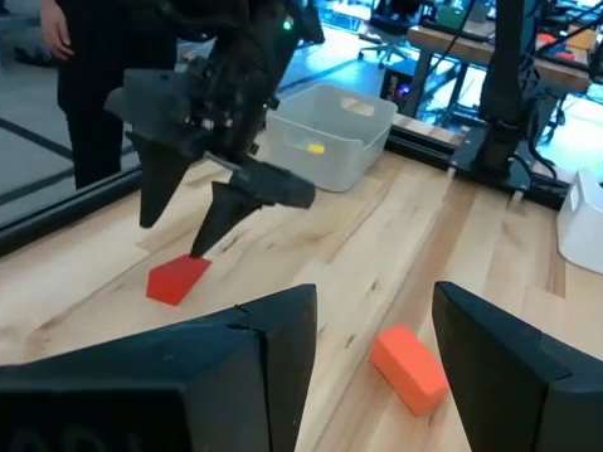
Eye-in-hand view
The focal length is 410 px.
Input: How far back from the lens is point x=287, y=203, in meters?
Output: 0.295m.
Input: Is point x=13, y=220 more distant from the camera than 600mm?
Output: no
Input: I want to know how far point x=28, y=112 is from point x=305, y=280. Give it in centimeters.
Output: That's roughly 278.1cm.
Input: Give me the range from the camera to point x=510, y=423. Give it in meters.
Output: Looks like 0.065m.
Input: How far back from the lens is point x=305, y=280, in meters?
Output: Looks like 0.408m.
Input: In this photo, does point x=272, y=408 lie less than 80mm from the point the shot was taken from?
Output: yes
